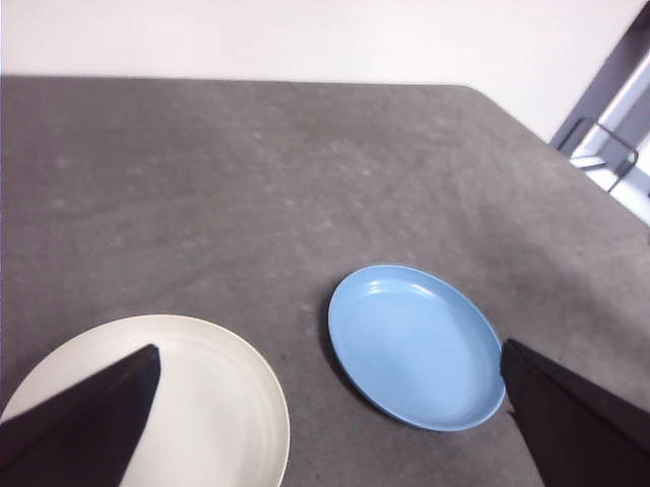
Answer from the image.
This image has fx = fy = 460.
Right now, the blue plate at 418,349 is 39.9cm from the gripper tips.
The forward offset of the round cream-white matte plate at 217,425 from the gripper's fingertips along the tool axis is 20.0cm.
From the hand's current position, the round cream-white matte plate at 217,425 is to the left.
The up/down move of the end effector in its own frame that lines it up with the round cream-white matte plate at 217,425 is 20.3cm down.
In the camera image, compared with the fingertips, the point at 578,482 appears lower.
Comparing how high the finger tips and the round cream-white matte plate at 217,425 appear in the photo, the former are higher.
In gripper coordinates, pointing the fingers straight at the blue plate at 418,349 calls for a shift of 9.3cm right and 21.2cm down.
